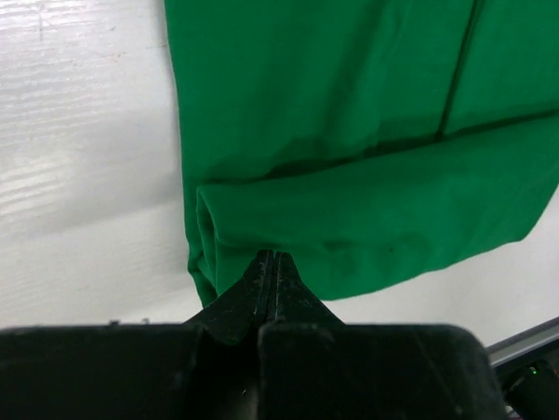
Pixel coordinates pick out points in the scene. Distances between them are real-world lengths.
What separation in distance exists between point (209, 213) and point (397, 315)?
0.622ft

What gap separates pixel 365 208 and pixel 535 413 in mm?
373

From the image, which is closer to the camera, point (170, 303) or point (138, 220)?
point (138, 220)

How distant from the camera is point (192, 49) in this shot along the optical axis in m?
0.140

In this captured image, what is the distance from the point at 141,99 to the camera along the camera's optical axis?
0.488 ft

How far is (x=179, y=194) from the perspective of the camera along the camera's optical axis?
174 millimetres

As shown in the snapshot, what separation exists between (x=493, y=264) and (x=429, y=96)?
176 millimetres

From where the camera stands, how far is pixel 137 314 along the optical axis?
0.656 feet

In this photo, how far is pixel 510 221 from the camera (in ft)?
0.771

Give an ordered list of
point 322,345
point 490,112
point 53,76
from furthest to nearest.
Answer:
1. point 490,112
2. point 53,76
3. point 322,345

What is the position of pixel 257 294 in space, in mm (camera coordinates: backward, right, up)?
(-96, -6, -22)

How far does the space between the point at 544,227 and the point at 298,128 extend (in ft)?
0.798

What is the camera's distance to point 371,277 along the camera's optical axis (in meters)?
0.185

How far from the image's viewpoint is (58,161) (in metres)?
0.150

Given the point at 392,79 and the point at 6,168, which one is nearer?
the point at 6,168

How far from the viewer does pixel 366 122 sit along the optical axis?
0.177 m

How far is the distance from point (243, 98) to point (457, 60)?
112mm

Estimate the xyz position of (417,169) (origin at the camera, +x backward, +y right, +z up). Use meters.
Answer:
(-0.179, 0.068, 0.020)

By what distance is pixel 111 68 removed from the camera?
0.460 ft

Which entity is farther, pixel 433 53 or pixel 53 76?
pixel 433 53

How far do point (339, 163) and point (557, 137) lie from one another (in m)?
0.136

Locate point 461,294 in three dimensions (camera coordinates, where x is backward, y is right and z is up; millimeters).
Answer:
(-295, 152, -70)

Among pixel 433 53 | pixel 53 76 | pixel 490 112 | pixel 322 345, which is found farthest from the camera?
pixel 490 112
